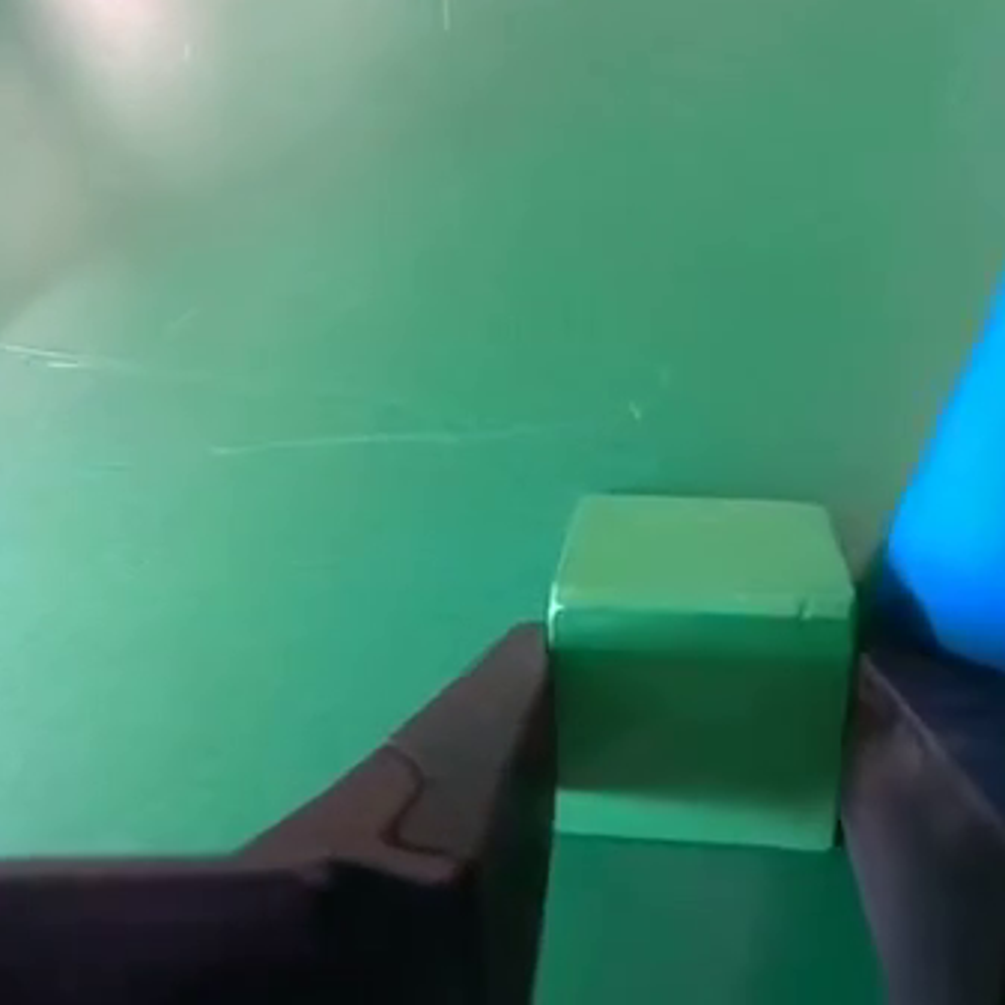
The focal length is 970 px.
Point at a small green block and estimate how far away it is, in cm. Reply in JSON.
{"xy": [699, 663], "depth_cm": 9.1}
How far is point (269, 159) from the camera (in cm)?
14.1
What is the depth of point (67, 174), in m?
0.144
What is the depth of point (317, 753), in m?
0.107
